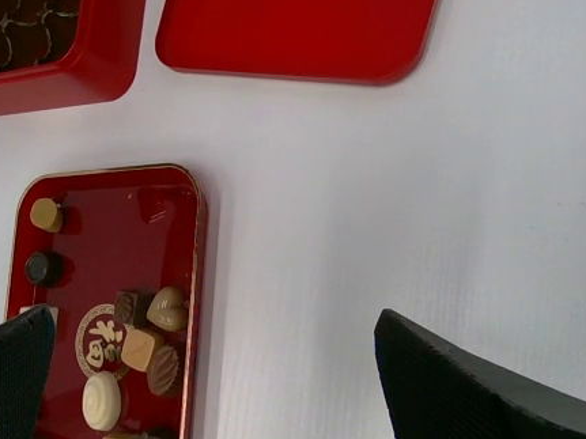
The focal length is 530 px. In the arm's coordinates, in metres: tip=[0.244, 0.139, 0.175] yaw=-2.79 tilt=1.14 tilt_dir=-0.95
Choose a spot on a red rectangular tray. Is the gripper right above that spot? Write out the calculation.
Red rectangular tray: at (98, 69)
Where the gripper would land: (368, 340)
Gap right in the image ≈ -0.166 m
Gap up in the image ≈ 0.187 m
Image right, in the arm's axes = (cos(yaw), sin(yaw)) = (cos(-2.79), sin(-2.79)) = (-0.939, -0.344)
Image up, in the arm's axes = (-sin(yaw), cos(yaw)) = (0.344, -0.939)
Move = gap right × image right + gap up × image up = -0.166 × (-0.939, -0.344) + 0.187 × (0.344, -0.939) = (0.220, -0.118) m
New position = tip + move = (0.244, 0.139) + (0.220, -0.118) = (0.464, 0.021) m
Distance to move = √(0.220² + (-0.118)²) = 0.250 m
Lined up (within 0.02 m)? 0.250 ≥ 0.02, so no
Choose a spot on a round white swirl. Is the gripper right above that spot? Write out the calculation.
Round white swirl: at (101, 400)
Where the gripper would land: (368, 340)
Gap right in the image ≈ -0.173 m
Gap up in the image ≈ -0.037 m
Image right, in the arm's axes = (cos(yaw), sin(yaw)) = (cos(-2.79), sin(-2.79)) = (-0.939, -0.344)
Image up, in the arm's axes = (-sin(yaw), cos(yaw)) = (0.344, -0.939)
Move = gap right × image right + gap up × image up = -0.173 × (-0.939, -0.344) + (-0.037) × (0.344, -0.939) = (0.150, 0.094) m
New position = tip + move = (0.244, 0.139) + (0.150, 0.094) = (0.394, 0.233) m
Distance to move = √(0.150² + 0.094²) = 0.177 m
Lined up (within 0.02 m)? 0.177 ≥ 0.02, so no
